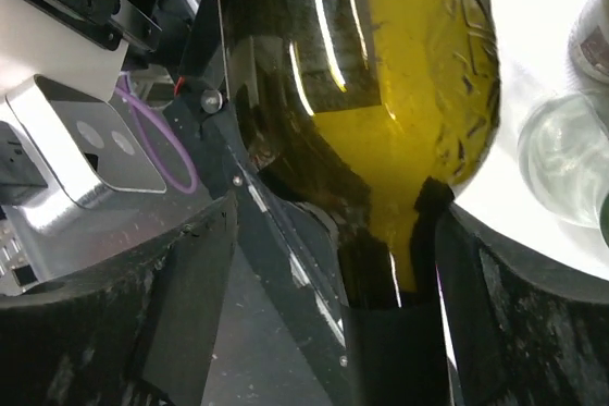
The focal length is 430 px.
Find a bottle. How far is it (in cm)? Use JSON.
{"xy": [359, 38], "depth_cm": 10.0}
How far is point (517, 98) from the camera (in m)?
0.391
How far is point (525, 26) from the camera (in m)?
0.383
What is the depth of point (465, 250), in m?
0.099
